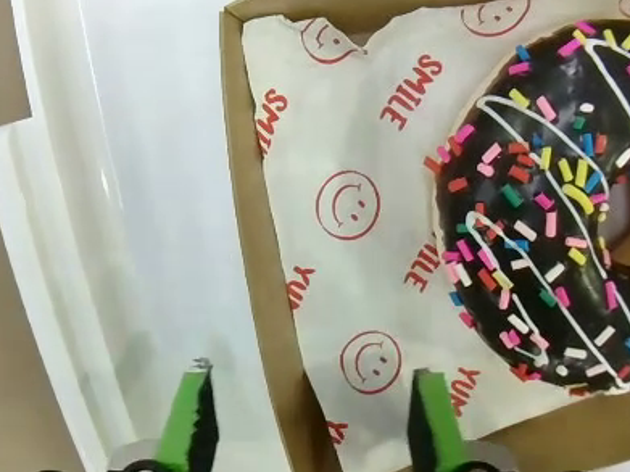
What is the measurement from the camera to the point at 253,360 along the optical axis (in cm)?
16.8

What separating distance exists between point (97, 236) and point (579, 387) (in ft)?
0.432

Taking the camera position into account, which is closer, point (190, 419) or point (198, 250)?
point (190, 419)

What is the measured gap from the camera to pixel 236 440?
176 millimetres

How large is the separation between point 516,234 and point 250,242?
60 mm

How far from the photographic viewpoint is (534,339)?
0.128 m

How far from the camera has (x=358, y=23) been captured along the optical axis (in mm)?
134

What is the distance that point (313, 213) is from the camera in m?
0.145

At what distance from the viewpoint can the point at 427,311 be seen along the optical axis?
0.512 ft

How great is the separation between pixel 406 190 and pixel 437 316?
37 millimetres

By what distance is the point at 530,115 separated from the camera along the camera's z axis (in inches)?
4.61

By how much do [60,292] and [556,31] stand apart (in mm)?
139

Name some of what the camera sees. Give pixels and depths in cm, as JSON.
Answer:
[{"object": "brown cardboard box", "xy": [253, 161], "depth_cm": 13.5}]

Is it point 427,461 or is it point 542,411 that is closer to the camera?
point 427,461

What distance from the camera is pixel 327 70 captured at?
13.0 centimetres

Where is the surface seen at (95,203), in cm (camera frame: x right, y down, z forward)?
(-5.9, -0.9, 15.0)

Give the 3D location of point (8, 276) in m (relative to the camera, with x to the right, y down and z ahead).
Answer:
(-0.096, 0.013, 0.166)
